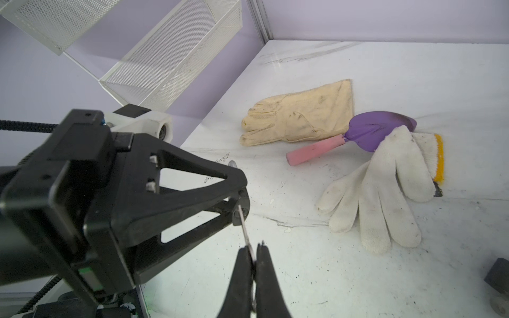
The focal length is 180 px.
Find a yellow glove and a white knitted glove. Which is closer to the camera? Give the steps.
Yellow glove: at (313, 114), depth ≈ 38.2 cm
White knitted glove: at (407, 154), depth ≈ 25.0 cm
Comparison: 25.0 < 38.2
Answer: white knitted glove
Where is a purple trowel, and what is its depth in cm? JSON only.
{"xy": [372, 125], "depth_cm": 29.3}
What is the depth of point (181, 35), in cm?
45.2
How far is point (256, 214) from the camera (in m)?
0.33
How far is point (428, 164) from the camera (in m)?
0.25
